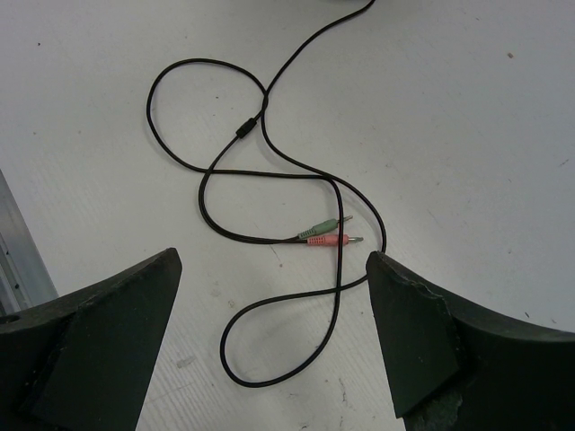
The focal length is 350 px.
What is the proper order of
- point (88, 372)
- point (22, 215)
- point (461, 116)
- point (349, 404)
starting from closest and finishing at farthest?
point (88, 372) < point (349, 404) < point (22, 215) < point (461, 116)

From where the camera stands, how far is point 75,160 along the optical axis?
29.9cm

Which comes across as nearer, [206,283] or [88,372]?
[88,372]

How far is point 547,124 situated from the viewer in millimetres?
341

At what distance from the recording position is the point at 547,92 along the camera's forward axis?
0.354 meters

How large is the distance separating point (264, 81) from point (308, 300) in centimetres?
20.9

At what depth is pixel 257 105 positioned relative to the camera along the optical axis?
1.075 ft

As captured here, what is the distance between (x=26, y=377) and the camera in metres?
0.061

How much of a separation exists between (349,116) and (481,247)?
16.4 cm

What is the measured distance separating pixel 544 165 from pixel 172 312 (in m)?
0.354

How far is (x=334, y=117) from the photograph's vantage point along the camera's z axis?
32.9 cm

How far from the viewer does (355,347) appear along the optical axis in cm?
26.4

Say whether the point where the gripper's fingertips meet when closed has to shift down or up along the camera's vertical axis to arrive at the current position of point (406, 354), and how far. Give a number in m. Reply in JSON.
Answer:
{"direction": "down", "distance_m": 0.024}

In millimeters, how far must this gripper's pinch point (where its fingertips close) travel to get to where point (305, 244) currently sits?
139

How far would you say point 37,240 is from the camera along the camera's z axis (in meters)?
0.276

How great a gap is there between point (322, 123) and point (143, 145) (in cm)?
16.2

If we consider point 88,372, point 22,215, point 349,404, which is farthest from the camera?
point 22,215

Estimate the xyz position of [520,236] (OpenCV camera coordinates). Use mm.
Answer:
(201, 14, 301)

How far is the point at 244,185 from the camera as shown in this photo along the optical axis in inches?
11.85

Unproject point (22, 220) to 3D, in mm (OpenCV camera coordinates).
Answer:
(-214, 0, 280)

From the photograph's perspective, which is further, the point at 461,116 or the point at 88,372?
the point at 461,116

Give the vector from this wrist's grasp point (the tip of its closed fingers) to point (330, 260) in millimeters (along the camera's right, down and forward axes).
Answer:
(40, 16, 135)

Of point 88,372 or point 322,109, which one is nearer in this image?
point 88,372

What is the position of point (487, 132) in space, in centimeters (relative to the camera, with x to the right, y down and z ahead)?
(19.1, -8.5, 33.4)

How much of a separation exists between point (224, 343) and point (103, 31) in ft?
1.053

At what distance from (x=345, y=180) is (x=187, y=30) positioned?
0.730 ft

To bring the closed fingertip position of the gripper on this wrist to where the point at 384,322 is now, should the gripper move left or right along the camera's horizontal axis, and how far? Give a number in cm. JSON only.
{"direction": "right", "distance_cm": 4.1}
